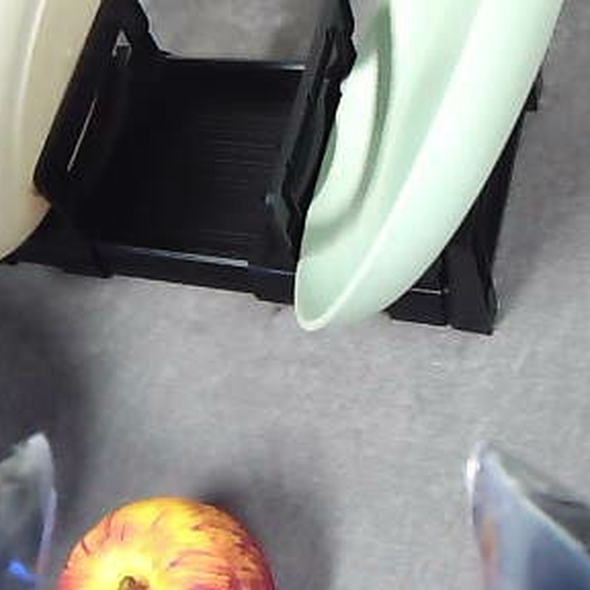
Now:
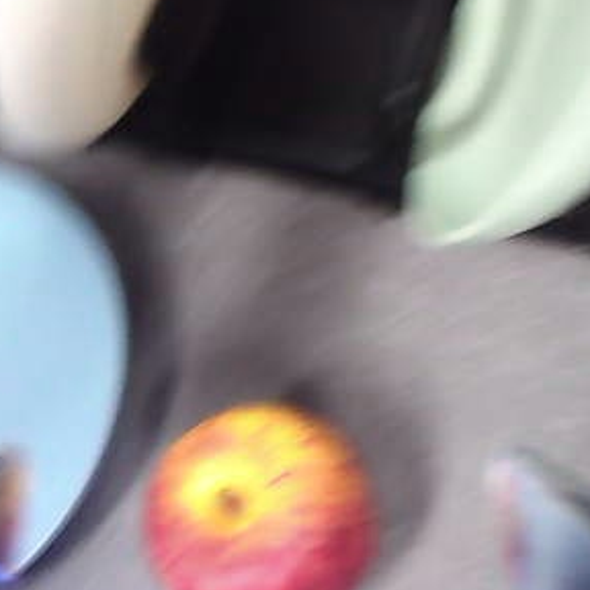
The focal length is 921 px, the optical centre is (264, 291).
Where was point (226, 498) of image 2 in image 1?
[128, 587]
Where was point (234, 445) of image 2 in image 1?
[135, 534]
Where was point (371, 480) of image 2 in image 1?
[271, 559]
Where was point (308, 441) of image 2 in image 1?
[204, 522]
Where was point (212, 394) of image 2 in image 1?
[124, 490]
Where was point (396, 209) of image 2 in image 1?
[288, 303]
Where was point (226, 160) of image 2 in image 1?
[127, 269]
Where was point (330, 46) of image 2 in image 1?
[217, 159]
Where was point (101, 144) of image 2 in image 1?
[13, 263]
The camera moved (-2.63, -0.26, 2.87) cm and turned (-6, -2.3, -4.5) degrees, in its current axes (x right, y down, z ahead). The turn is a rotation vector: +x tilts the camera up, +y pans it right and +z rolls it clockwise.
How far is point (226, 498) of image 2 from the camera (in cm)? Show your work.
Match in image 1: (128, 587)
Lens distortion: small
With the camera's turn undone = (128, 587) rotated by (6, 2.3, 4.5) degrees = (150, 473)
Disparity in x = 150 − 226 = -76 px
Pixels from centre = 150 − 264 = -114 px
Depth = (focal length × move right − pixels from centre × move ahead) / disparity = (921 × (-2.63) − (-114) × 2.87) / (-76) = (-2422.23 − (-327.18)) / (-76) = -2095.05 / (-76) = 27.6 cm
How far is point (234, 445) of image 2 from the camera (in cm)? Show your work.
Match in image 1: (135, 534)
Lens distortion: small
With the camera's turn undone = (135, 534) rotated by (6, 2.3, 4.5) degrees = (160, 423)
Disparity in x = 160 − 234 = -74 px
Pixels from centre = 160 − 264 = -104 px
Depth = (focal length × move right − pixels from centre × move ahead) / disparity = (921 × (-2.63) − (-104) × 2.87) / (-74) = (-2422.23 − (-298.48)) / (-74) = -2123.75 / (-74) = 28.7 cm
